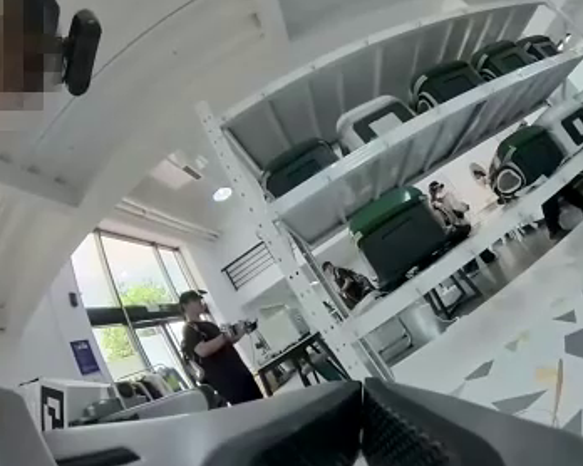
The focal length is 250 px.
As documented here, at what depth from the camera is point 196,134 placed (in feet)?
6.43

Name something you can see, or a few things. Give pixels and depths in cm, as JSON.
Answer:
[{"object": "spoon", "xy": [558, 396], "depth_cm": 20.1}]

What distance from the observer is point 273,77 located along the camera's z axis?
1.85m

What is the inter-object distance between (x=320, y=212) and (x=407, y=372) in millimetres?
765

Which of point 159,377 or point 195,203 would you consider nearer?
point 159,377

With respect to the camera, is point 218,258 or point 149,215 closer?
point 149,215

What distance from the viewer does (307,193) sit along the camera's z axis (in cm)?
77.6

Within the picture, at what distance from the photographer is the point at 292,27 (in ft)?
5.28

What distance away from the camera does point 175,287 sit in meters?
6.24

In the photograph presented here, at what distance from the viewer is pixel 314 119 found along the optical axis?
1201 mm

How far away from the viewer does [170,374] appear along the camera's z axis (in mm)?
3833

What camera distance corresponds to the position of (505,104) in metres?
0.89

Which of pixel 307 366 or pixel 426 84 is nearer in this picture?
pixel 426 84

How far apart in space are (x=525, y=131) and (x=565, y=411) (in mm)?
1124

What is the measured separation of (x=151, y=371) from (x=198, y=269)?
131.03 inches

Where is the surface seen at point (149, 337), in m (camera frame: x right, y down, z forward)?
(-2.856, 1.935, 4.715)

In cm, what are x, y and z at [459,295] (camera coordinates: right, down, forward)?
(198.2, 74.6, 251.2)

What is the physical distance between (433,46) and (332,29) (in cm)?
93.3
